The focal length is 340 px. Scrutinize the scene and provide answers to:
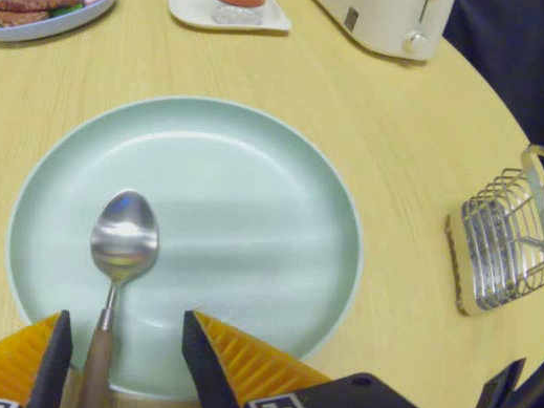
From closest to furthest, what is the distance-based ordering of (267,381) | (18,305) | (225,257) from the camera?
(267,381) < (18,305) < (225,257)

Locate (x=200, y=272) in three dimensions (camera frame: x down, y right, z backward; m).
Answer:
(0.044, -0.038, -0.183)

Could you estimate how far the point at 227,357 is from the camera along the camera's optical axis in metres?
0.112

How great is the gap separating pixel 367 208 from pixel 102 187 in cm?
18.6

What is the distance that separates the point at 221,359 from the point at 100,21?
0.412 meters

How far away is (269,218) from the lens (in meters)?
0.212

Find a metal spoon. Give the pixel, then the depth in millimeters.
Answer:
(121, 252), 166 millimeters

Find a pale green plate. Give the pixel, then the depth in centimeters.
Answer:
(246, 210), 21.1 centimeters

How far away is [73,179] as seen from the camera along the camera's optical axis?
0.589ft

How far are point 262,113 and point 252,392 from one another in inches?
7.66

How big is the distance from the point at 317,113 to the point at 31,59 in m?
0.290

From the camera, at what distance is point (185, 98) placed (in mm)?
215

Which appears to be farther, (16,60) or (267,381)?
(16,60)

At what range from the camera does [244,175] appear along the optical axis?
223mm

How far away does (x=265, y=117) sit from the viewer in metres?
0.229

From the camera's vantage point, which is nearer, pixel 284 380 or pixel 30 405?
pixel 30 405

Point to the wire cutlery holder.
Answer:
[507, 241]

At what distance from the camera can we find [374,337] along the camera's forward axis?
0.193 meters

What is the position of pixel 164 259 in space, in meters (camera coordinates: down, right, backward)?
(0.036, -0.058, -0.179)

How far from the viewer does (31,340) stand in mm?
97
